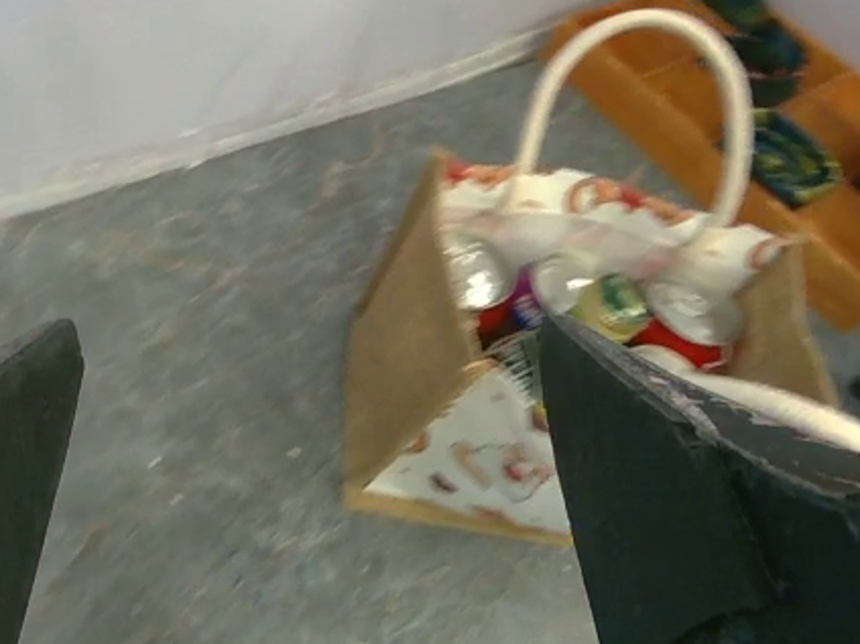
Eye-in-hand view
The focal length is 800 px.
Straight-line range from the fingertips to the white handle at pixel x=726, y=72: 33.6 centimeters.
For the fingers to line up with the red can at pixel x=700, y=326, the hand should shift 21.1 centimeters to the right.
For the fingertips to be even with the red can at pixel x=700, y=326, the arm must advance 15.0 centimeters.
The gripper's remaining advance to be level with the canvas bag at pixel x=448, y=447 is 8.5 centimeters.
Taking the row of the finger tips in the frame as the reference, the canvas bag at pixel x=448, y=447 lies below it.
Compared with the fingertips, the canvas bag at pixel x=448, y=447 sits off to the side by 6.8 centimeters to the right.
